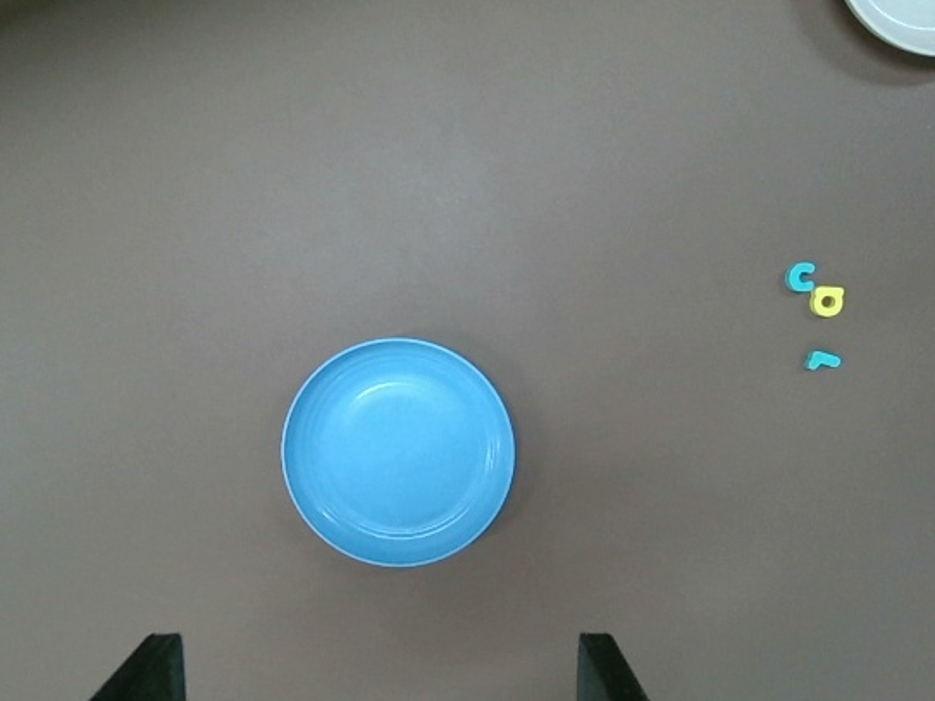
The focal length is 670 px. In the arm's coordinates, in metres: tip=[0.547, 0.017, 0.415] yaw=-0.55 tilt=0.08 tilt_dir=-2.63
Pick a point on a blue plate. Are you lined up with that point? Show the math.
Blue plate: at (398, 446)
Spot straight below the gripper: (432, 392)
Error right in the picture ≈ -0.030 m
Error up in the picture ≈ -0.047 m
Picture right, in the arm's axes = (cos(yaw), sin(yaw)) = (cos(-0.55), sin(-0.55)) = (0.853, -0.523)
Picture up, in the arm's axes = (-sin(yaw), cos(yaw)) = (0.523, 0.853)
Move = error right * picture right + error up * picture up = -0.030 * (0.853, -0.523) + (-0.047) * (0.523, 0.853) = (-0.050, -0.024) m
New position = tip + move = (0.547, 0.017) + (-0.050, -0.024) = (0.497, -0.007) m
Distance to move = sqrt((-0.050)^2 + (-0.024)^2) = 0.055 m
Lined up (within 0.02 m)? 0.055 >= 0.02, so no
